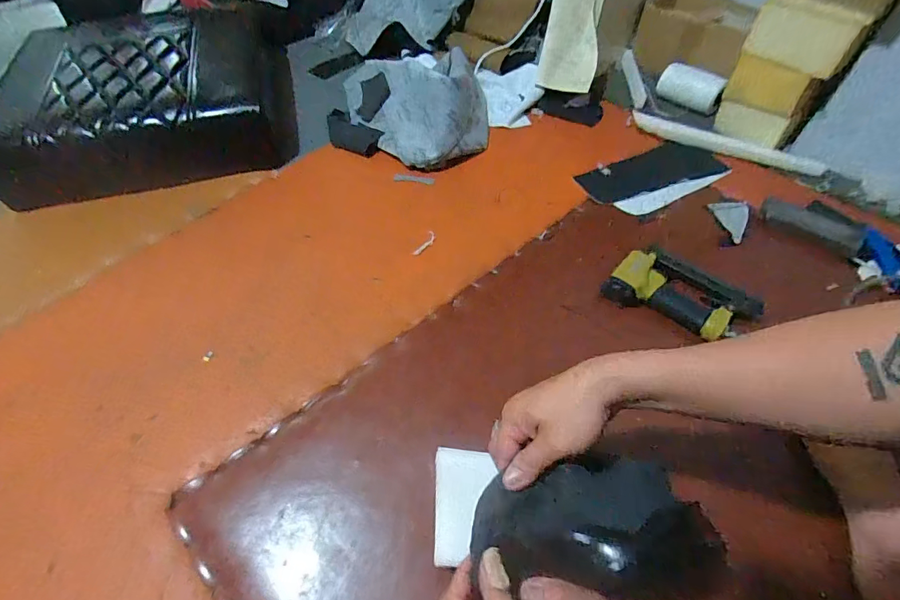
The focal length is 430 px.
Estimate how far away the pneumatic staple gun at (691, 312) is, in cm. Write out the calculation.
Opposite edges: (620, 261), (756, 320)
Actual size ≈ 22.8 cm
Size in pixels = √((756 - 620)² + (320 - 261)²) = 148 px
Distance from the camera = focal length × actual size / size in pixels = 430 × 22.8 / 148 = 66.2 cm
